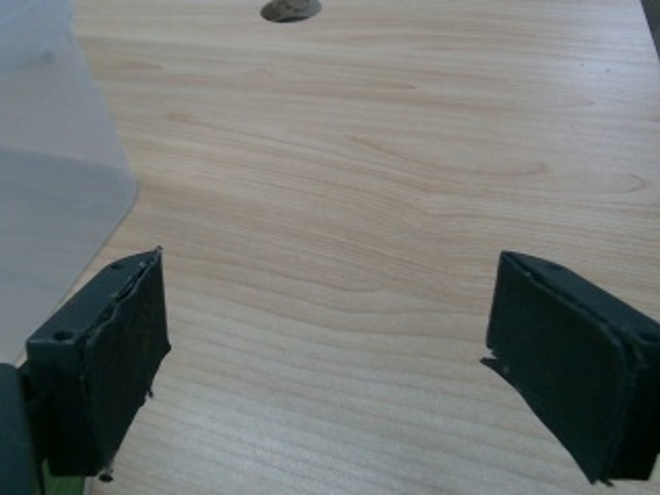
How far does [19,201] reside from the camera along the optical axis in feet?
0.52

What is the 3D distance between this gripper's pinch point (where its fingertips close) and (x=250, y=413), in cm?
7.1

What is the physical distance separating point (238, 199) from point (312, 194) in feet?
0.12

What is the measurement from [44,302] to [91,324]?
0.14 meters

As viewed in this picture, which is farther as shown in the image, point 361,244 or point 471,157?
point 471,157

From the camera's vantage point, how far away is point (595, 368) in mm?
72

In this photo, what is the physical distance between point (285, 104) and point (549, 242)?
0.17 m

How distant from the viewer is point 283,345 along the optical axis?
170 millimetres

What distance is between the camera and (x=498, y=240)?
201 mm

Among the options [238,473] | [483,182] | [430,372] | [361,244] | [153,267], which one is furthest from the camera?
[483,182]

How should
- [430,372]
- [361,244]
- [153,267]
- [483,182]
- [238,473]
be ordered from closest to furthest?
[153,267], [238,473], [430,372], [361,244], [483,182]

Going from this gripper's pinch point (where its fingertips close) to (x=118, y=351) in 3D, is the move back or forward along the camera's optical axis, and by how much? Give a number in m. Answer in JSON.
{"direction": "back", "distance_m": 0.042}

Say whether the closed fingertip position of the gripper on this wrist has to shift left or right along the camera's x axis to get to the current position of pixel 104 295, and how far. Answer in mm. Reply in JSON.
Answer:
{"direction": "left", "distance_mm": 37}

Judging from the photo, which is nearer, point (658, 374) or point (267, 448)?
point (658, 374)

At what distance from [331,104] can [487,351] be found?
172 millimetres

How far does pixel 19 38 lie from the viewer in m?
0.14

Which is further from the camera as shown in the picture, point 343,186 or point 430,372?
point 343,186

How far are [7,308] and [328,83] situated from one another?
21.7cm

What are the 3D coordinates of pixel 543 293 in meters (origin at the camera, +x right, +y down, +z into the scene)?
(0.038, 0.008, 0.083)

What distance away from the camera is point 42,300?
7.02 inches

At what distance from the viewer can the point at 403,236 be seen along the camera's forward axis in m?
0.20

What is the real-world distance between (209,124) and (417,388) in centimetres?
19.0

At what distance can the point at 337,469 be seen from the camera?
143 mm

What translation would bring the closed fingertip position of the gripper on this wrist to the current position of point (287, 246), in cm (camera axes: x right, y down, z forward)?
(-1.7, -0.7, 8.9)

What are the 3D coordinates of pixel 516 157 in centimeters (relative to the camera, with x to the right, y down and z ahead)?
(9.3, -4.5, 23.5)

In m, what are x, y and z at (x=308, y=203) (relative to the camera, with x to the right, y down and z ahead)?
(-0.011, -0.022, 0.218)

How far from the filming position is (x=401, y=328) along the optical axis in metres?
0.17
